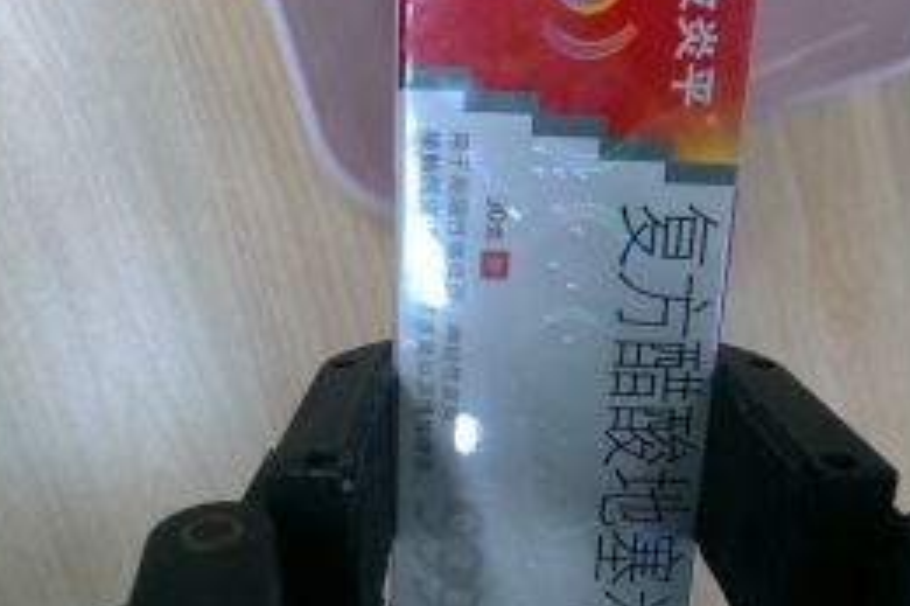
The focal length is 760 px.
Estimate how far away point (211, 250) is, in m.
0.278
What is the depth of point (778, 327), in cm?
31.9
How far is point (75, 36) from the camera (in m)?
0.259
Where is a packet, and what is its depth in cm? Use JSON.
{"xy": [575, 47], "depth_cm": 7.4}
